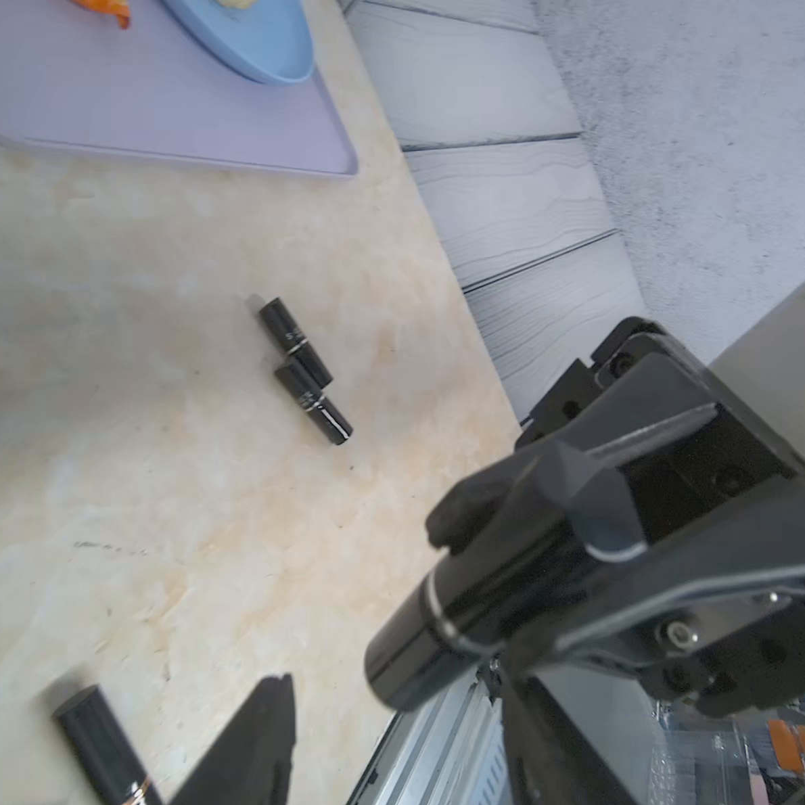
In the gripper frame, the vertical correction needed to align with the held tube at (414, 642) is seven millimetres up.
In the left-right direction, the held tube at (414, 642) is displaced from the claw by six millimetres to the right.
